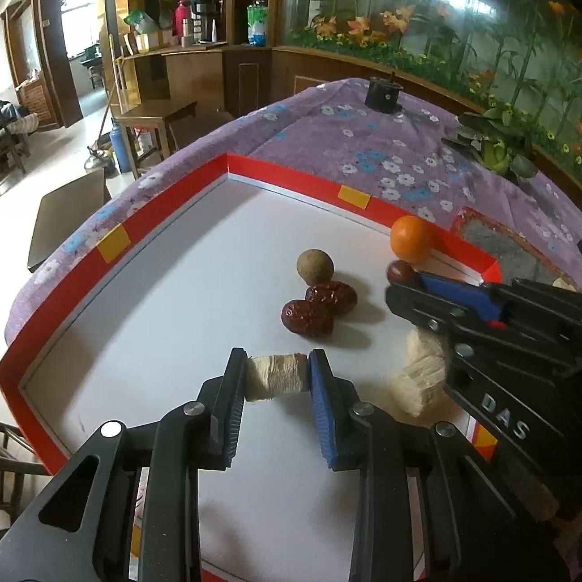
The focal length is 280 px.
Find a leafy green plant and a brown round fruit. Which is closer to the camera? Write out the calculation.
Leafy green plant: pixel (487, 138), depth ≈ 27.9 cm
Brown round fruit: pixel (315, 267), depth ≈ 16.0 cm
Depths: 16.0 < 27.9
Answer: brown round fruit
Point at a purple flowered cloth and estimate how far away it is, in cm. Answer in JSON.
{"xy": [323, 132], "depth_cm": 32.5}
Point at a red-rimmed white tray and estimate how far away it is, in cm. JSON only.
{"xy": [194, 277], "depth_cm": 17.4}
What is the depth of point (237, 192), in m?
0.23
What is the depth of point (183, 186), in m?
0.21
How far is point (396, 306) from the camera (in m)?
0.14
